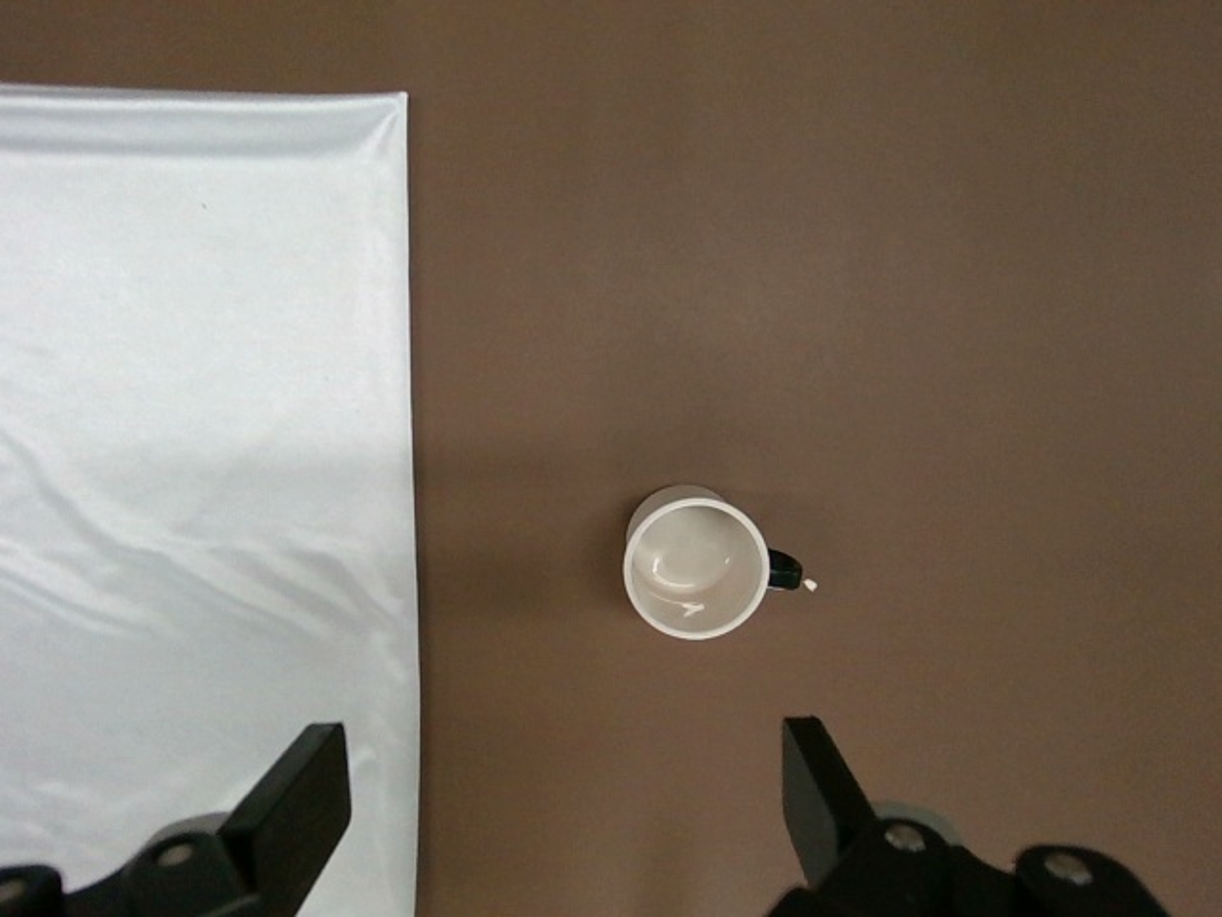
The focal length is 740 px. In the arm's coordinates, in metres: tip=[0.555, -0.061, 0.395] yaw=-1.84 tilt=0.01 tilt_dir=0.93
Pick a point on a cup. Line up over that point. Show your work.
Cup: at (701, 568)
Going straight down, the gripper lands at: (601, 481)
Error right in the picture ~ 0.075 m
Error up in the picture ~ -0.066 m
Picture right, in the arm's axes = (cos(yaw), sin(yaw)) = (cos(-1.84), sin(-1.84)) = (-0.266, -0.964)
Picture up, in the arm's axes = (-sin(yaw), cos(yaw)) = (0.964, -0.266)
Move = error right * picture right + error up * picture up = 0.075 * (-0.266, -0.964) + (-0.066) * (0.964, -0.266) = (-0.084, -0.055) m
Goal = tip + move = (0.555, -0.061) + (-0.084, -0.055) = (0.471, -0.116) m
Length of the move = sqrt((-0.084)**2 + (-0.055)**2) = 0.100 m
Lined up before moving (within 0.02 m)? 0.100 >= 0.02, so no
